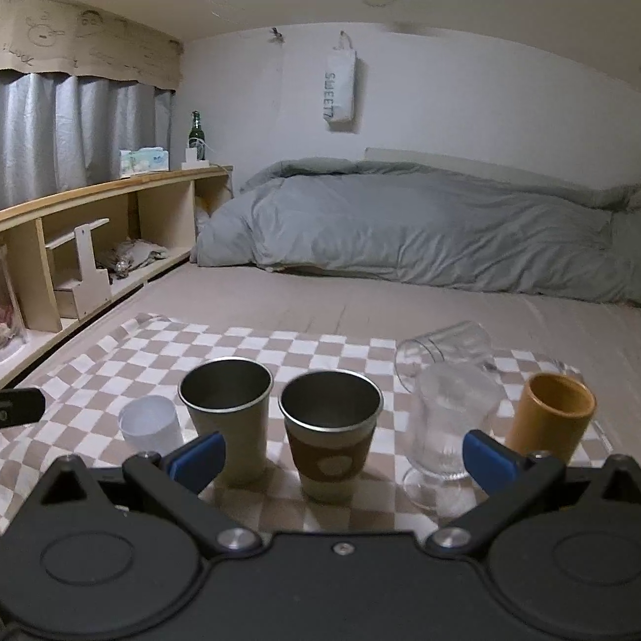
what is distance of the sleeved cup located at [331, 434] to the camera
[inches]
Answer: The depth is 10.6 in.
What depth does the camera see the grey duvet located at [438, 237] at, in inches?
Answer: Maybe 43.8 in.
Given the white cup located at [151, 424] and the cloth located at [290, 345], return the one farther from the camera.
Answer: The cloth, I'd say.
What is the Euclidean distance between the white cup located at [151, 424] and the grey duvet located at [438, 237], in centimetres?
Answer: Around 100.3 cm.
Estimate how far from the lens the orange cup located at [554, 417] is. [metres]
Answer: Close to 0.258 m.
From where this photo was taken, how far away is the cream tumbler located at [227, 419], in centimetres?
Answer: Roughly 27.7 cm from the viewpoint.
